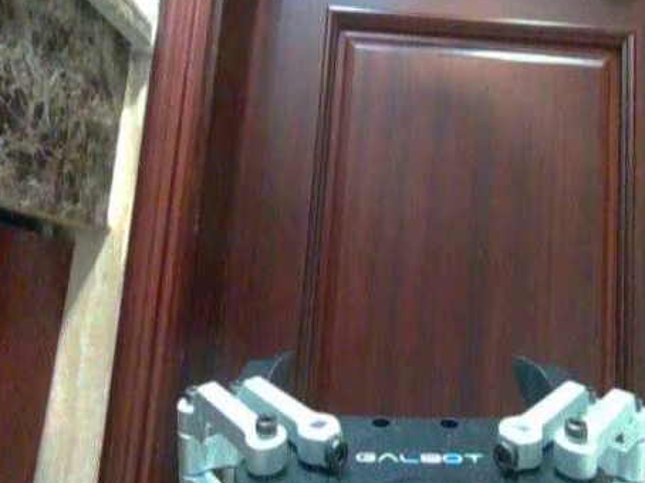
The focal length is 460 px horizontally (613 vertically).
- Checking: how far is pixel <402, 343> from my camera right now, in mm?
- Approximately 627mm.
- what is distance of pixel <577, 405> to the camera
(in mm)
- Looks like 134mm.
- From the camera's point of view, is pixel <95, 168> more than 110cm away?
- No.
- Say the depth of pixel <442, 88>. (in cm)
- 64.9cm or so.
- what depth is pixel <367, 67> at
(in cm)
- It's roughly 67.2cm from the lens.
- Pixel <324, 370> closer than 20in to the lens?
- No.
